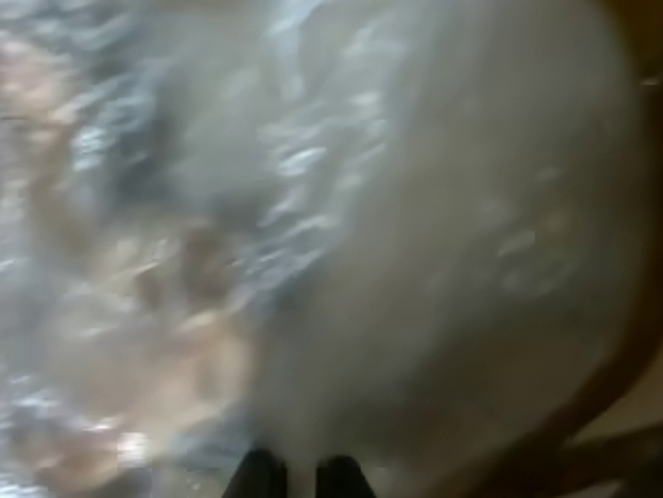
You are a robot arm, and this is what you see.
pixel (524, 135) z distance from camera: 80 mm
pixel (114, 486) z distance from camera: 99 mm
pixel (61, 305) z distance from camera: 96 mm
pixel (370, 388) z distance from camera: 92 mm
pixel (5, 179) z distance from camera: 93 mm
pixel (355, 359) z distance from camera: 91 mm
